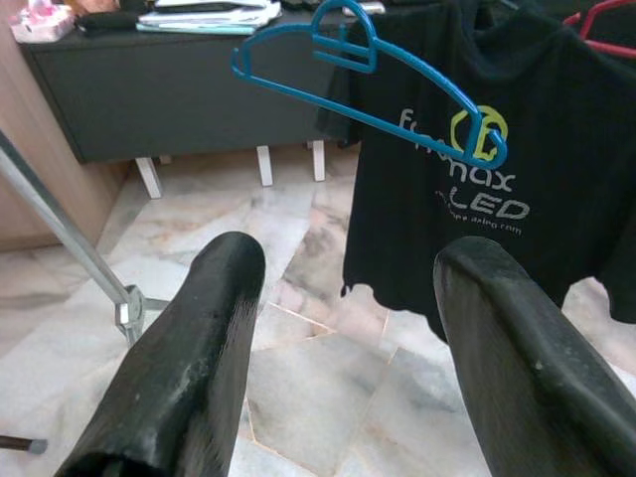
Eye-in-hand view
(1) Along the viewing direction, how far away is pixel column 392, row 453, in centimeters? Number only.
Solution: 77.3
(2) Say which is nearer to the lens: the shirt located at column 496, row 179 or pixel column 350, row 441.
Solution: shirt located at column 496, row 179
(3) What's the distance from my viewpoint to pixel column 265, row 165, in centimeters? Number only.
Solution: 137.8
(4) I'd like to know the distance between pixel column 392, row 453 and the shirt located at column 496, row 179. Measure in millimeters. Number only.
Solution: 576
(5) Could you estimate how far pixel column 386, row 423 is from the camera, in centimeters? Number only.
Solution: 81.5
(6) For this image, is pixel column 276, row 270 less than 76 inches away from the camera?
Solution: yes
